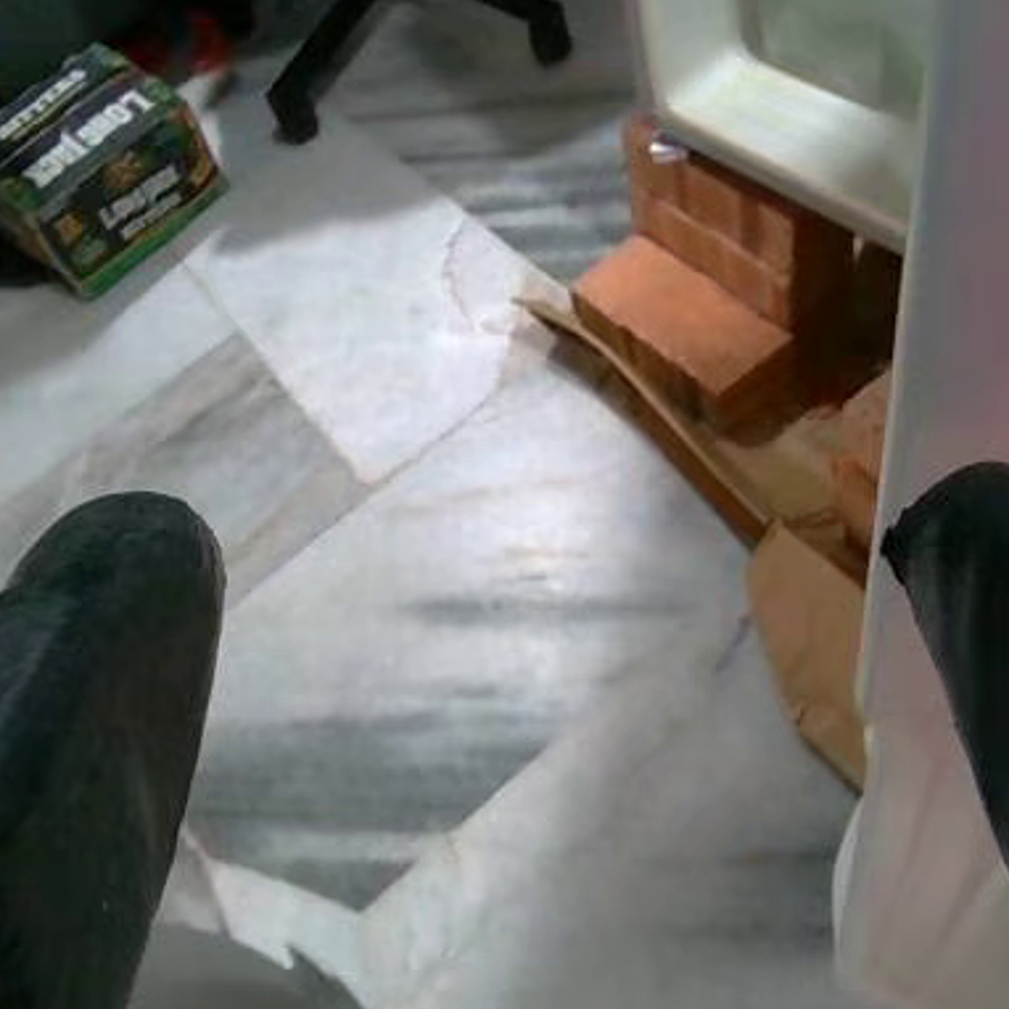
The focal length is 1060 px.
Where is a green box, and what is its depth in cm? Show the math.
Position in the image: (91, 143)
Endpoints: (27, 91), (153, 254)
Span in the image = √((153 - 27)² + (254 - 91)²) = 206 px
True span ≈ 24.5 cm
Distance = focal length · true span / span in the image = 1060 · 24.5 / 206 = 126.1 cm
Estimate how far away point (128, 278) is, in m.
1.30
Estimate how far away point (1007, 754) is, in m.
0.09
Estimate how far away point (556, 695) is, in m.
0.87
